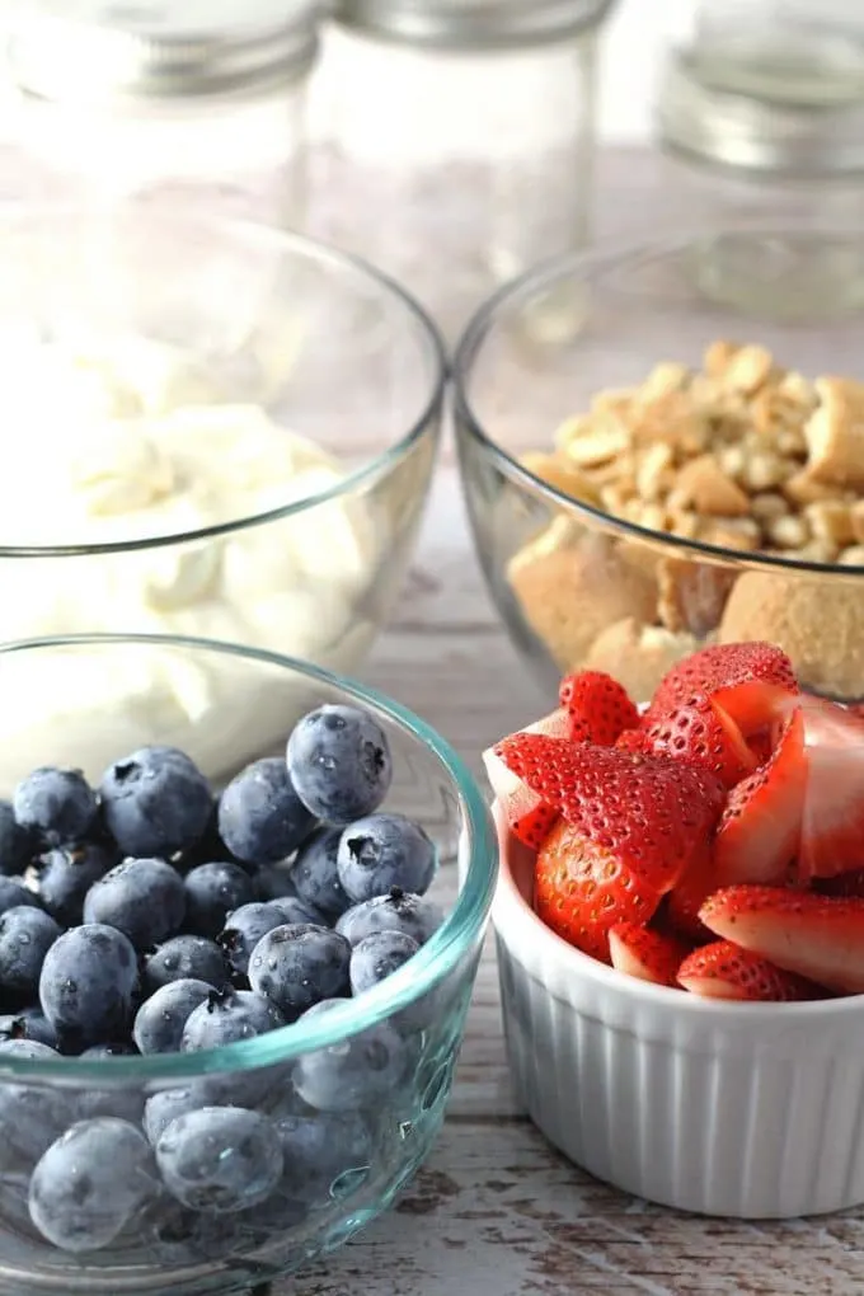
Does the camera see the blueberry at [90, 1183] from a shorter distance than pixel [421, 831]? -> yes
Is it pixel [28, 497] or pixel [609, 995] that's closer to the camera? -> pixel [609, 995]
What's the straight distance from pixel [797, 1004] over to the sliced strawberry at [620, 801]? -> about 3.4 cm
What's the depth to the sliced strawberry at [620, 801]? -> about 38.2 cm
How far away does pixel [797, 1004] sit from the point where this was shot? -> about 37.9 cm
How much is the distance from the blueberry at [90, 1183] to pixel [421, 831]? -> about 7.7 cm
